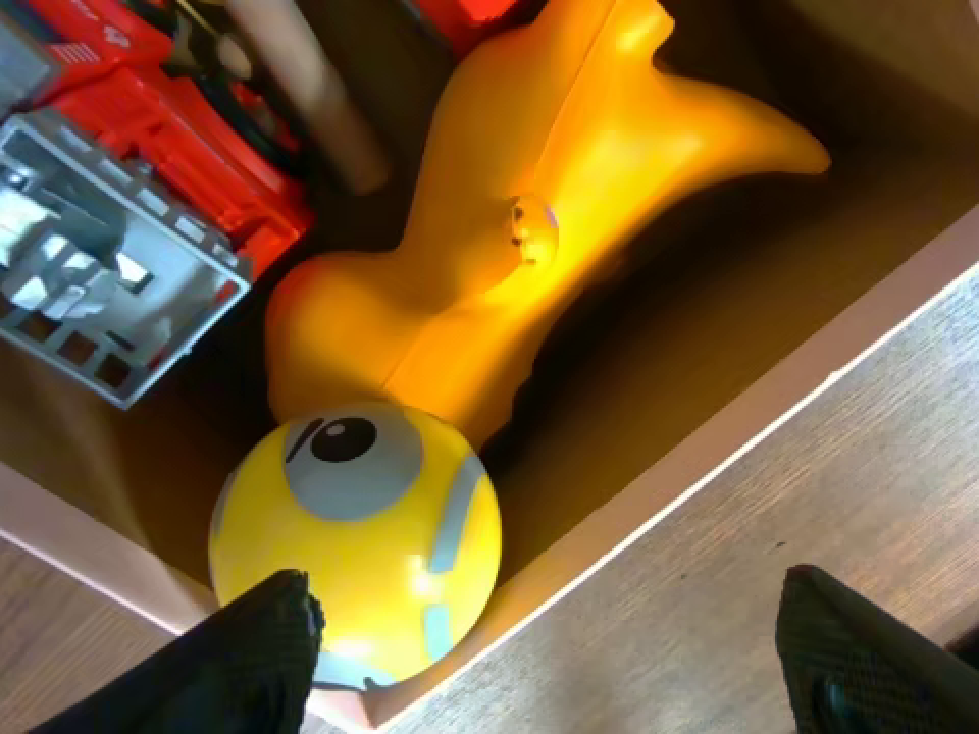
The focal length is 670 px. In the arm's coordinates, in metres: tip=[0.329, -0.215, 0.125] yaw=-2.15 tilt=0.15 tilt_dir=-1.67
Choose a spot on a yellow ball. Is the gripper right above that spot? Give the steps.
Yellow ball: pixel (357, 500)
Where the gripper would land: (510, 391)
Error right in the picture ≈ -0.032 m
Error up in the picture ≈ -0.004 m
Picture right, in the arm's axes = (cos(yaw), sin(yaw)) = (cos(-2.15), sin(-2.15)) = (-0.547, -0.837)
Picture up, in the arm's axes = (-sin(yaw), cos(yaw)) = (0.837, -0.547)
Move = error right * picture right + error up * picture up = -0.032 * (-0.547, -0.837) + (-0.004) * (0.837, -0.547) = (0.014, 0.029) m
Goal = tip + move = (0.329, -0.215) + (0.014, 0.029) = (0.343, -0.186) m
Length of the move = sqrt(0.014^2 + 0.029^2) = 0.032 m
Lined up (within 0.02 m)? 0.032 >= 0.02, so no
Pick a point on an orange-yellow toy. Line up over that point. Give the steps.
Orange-yellow toy: pixel (576, 139)
Where the gripper would land: (510, 391)
Error right in the picture ≈ 0.014 m
Error up in the picture ≈ 0.058 m
Picture right, in the arm's axes = (cos(yaw), sin(yaw)) = (cos(-2.15), sin(-2.15)) = (-0.547, -0.837)
Picture up, in the arm's axes = (-sin(yaw), cos(yaw)) = (0.837, -0.547)
Move = error right * picture right + error up * picture up = 0.014 * (-0.547, -0.837) + 0.058 * (0.837, -0.547) = (0.041, -0.043) m
Goal = tip + move = (0.329, -0.215) + (0.041, -0.043) = (0.370, -0.258) m
Length of the move = sqrt(0.041^2 + (-0.043)^2) = 0.059 m
Lined up before the move (within 0.02 m)? 0.059 >= 0.02, so no
